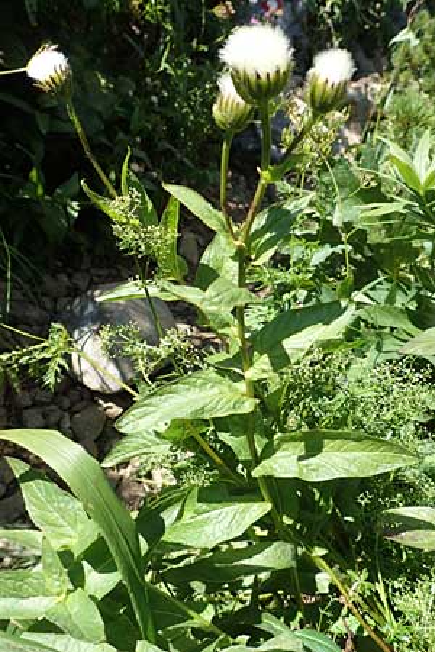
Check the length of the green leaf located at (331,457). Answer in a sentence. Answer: The true length of the green leaf located at (331,457), not its pixel size, is 99 mm.
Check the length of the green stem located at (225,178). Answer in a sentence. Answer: The true length of the green stem located at (225,178), not its pixel size, is 61 mm.
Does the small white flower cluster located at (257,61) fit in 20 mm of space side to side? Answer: no
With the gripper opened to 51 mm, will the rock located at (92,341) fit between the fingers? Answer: no
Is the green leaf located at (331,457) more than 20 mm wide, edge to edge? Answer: yes
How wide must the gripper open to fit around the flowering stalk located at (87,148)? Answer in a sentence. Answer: The estimated width of the flowering stalk located at (87,148) is 5 mm.
